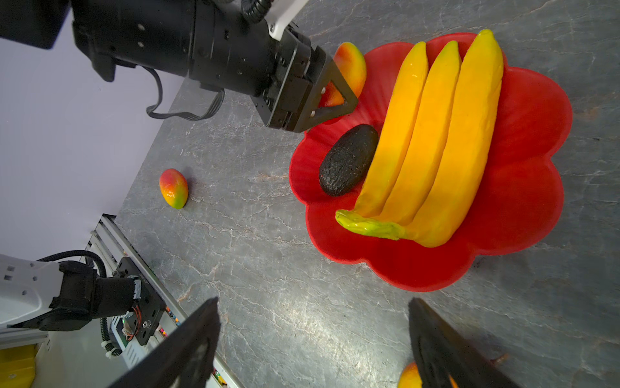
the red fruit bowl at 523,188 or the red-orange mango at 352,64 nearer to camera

the red fruit bowl

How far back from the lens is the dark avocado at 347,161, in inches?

9.6 inches

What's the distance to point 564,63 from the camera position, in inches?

8.6 inches

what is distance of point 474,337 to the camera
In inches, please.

7.6 inches

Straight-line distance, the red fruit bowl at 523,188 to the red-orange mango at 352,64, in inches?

7.3 inches

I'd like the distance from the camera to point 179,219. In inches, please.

17.5 inches

